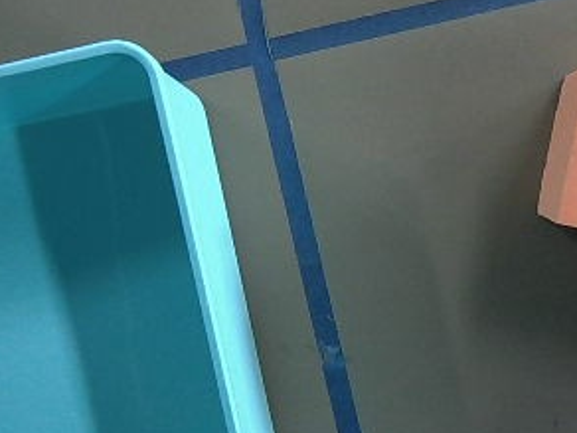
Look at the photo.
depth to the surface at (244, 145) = 15.8 inches.
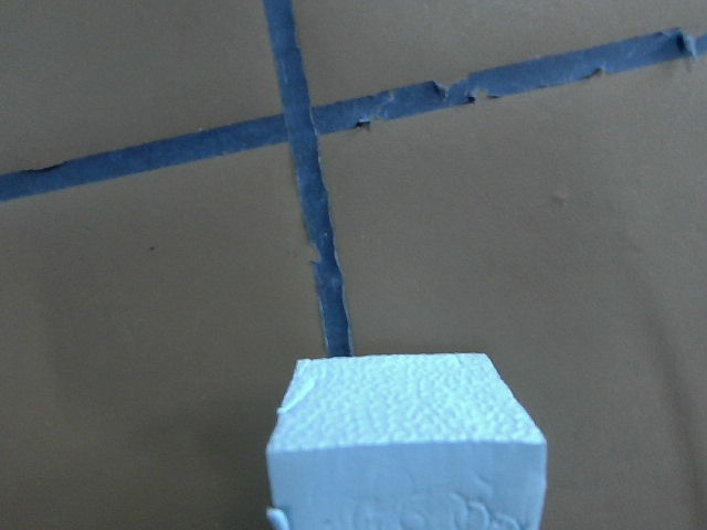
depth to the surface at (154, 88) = 7.1 inches.
